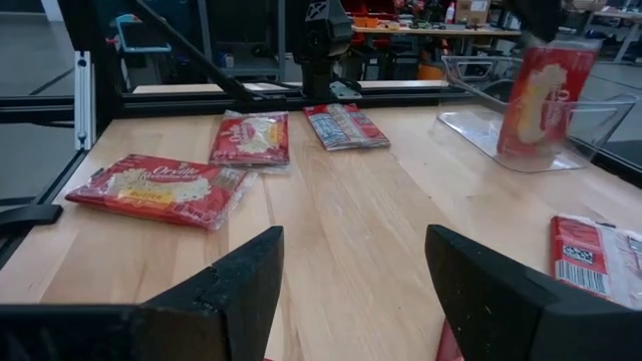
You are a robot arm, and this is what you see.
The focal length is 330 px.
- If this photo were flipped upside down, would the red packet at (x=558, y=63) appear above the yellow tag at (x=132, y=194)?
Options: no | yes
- no
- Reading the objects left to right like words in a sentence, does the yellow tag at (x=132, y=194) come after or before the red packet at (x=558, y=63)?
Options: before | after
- before
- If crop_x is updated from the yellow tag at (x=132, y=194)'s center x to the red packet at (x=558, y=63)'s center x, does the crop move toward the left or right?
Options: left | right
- right
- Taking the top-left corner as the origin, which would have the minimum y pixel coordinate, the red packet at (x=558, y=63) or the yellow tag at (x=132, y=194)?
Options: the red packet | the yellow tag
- the red packet
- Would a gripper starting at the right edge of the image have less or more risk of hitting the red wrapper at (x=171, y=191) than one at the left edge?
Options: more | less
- less
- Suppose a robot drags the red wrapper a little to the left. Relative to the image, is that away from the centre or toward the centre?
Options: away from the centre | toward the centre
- away from the centre
